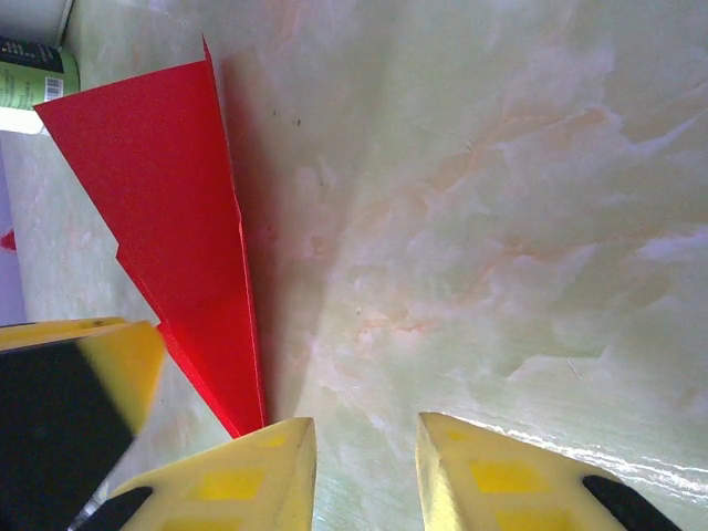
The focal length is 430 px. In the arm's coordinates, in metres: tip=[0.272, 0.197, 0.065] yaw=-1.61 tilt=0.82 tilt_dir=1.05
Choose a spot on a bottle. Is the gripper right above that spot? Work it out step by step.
Bottle: pixel (38, 72)
Spot straight below the gripper: (484, 371)
Gap right in the image ≈ -0.337 m
Gap up in the image ≈ 0.168 m
Image right, in the arm's axes = (cos(yaw), sin(yaw)) = (cos(-1.61), sin(-1.61)) = (-0.039, -0.999)
Image up, in the arm's axes = (-sin(yaw), cos(yaw)) = (0.999, -0.039)
Move = gap right × image right + gap up × image up = -0.337 × (-0.039, -0.999) + 0.168 × (0.999, -0.039) = (0.181, 0.330) m
New position = tip + move = (0.272, 0.197) + (0.181, 0.330) = (0.453, 0.527) m
Distance to move = √(0.181² + 0.330²) = 0.376 m
Lined up (within 0.02 m)? 0.376 ≥ 0.02, so no
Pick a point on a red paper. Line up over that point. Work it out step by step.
Red paper: pixel (141, 138)
Spot straight below the gripper: (484, 371)
Gap right in the image ≈ -0.137 m
Gap up in the image ≈ 0.087 m
Image right, in the arm's axes = (cos(yaw), sin(yaw)) = (cos(-1.61), sin(-1.61)) = (-0.039, -0.999)
Image up, in the arm's axes = (-sin(yaw), cos(yaw)) = (0.999, -0.039)
Move = gap right × image right + gap up × image up = -0.137 × (-0.039, -0.999) + 0.087 × (0.999, -0.039) = (0.092, 0.133) m
New position = tip + move = (0.272, 0.197) + (0.092, 0.133) = (0.364, 0.330) m
Distance to move = √(0.092² + 0.133²) = 0.162 m
Already lined up (within 0.02 m)? 0.162 ≥ 0.02, so no
